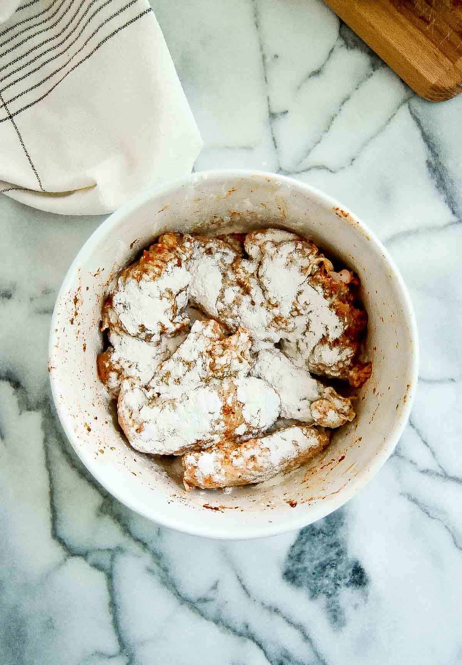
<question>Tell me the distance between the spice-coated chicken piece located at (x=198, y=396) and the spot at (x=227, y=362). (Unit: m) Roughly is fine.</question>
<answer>They're about 0.03 meters apart.</answer>
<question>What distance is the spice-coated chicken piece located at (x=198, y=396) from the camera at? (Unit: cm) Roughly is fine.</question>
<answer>I'd say 59 centimeters.</answer>
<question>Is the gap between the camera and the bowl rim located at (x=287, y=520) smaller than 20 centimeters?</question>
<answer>No.</answer>
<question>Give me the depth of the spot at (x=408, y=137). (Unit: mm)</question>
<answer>The depth is 681 millimeters.</answer>
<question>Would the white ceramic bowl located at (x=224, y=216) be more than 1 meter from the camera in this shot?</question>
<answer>No.</answer>
